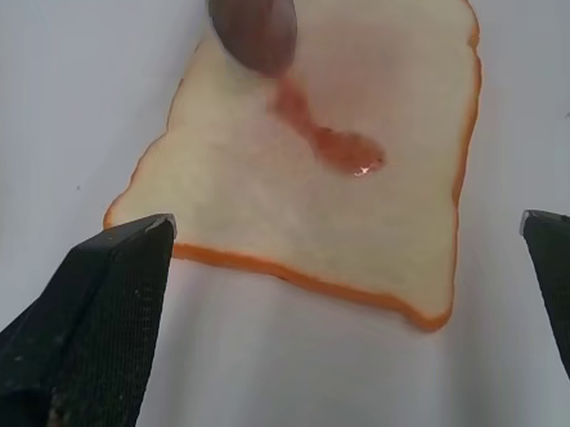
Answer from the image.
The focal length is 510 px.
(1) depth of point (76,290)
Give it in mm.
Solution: 69
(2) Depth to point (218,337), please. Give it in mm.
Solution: 155
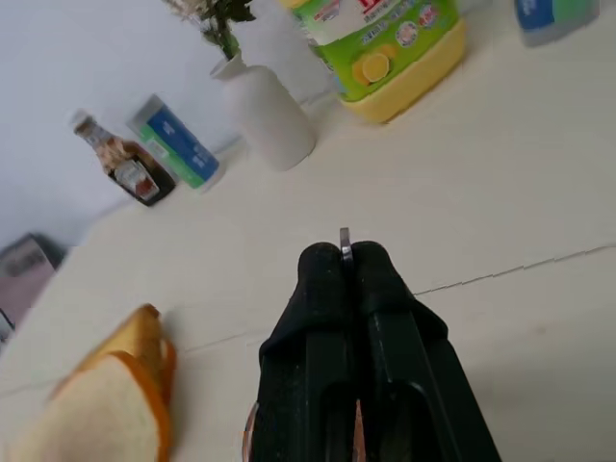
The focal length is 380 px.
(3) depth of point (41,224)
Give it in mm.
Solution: 876
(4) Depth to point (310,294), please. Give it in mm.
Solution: 73
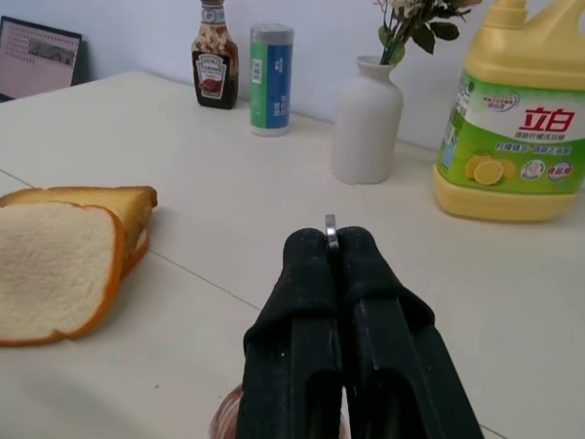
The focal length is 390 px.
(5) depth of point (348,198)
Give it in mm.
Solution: 441
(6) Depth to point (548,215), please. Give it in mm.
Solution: 399
